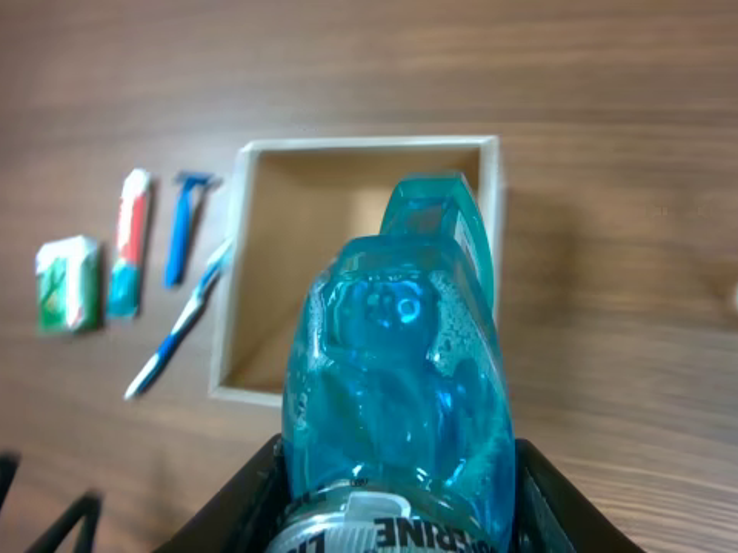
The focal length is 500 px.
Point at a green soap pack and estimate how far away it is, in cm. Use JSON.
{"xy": [66, 263], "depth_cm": 49.5}
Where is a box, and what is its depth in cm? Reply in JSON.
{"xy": [309, 186], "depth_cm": 45.7}
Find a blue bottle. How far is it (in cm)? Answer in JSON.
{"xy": [397, 424], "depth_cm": 7.6}
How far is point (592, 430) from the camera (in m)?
0.38
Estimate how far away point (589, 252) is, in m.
0.40
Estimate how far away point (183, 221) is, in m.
0.49
